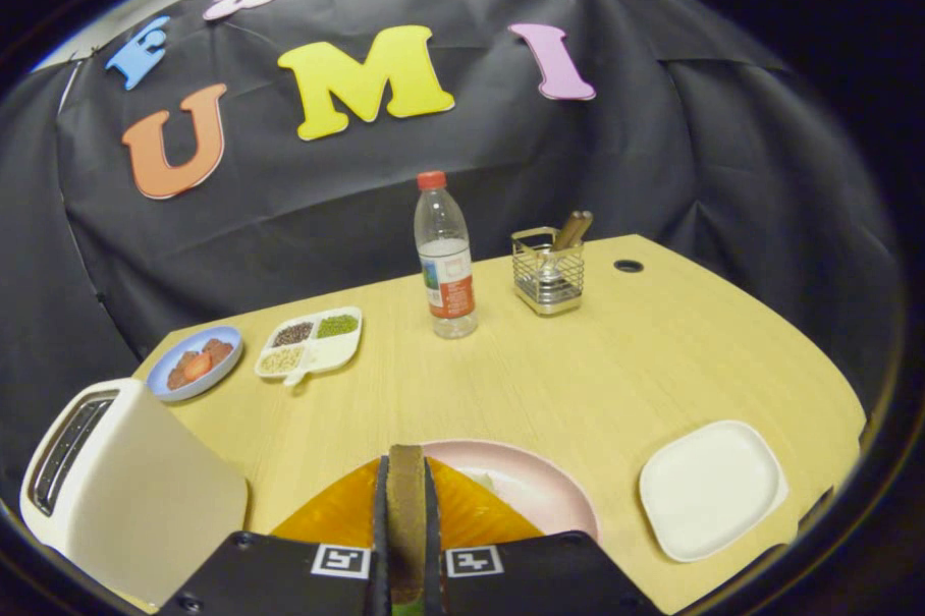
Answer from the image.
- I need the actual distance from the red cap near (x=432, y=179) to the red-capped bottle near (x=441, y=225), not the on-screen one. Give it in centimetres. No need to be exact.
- Approx. 6 centimetres
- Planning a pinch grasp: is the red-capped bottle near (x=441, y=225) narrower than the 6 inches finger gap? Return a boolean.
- True
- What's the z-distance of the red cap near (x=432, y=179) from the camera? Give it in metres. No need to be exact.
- Approx. 0.34 metres
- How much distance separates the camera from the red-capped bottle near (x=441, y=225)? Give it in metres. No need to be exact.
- Approx. 0.36 metres
